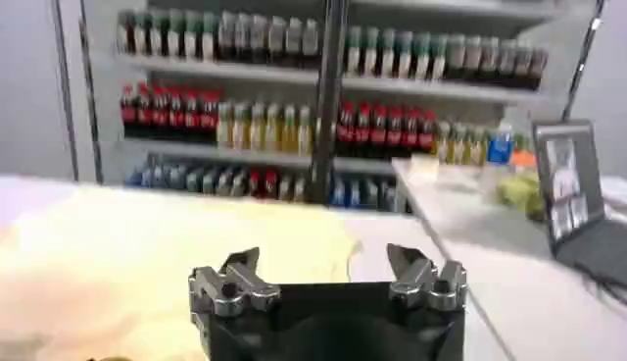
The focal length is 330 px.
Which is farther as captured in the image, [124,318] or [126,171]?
[126,171]

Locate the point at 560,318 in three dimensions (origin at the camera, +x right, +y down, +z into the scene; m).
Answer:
(0.268, 0.145, 0.353)

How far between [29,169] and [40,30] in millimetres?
939

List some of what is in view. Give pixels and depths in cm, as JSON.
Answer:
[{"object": "pale cloth", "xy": [147, 255], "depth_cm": 38.1}]

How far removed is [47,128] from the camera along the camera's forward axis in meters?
2.110

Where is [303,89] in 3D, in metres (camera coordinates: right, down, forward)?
(-0.061, -0.412, 1.382)

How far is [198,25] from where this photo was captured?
4.120ft

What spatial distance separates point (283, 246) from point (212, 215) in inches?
5.08

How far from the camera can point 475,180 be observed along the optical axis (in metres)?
0.746

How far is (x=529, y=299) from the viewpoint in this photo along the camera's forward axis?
14.85 inches

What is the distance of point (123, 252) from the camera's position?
384mm

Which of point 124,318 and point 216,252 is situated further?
point 216,252

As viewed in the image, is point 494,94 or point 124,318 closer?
point 124,318

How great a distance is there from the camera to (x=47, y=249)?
0.375 m

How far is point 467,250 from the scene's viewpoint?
0.459 m

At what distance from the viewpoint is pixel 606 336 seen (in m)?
0.335

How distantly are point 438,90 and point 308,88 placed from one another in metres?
0.532

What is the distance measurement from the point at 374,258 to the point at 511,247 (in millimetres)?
222
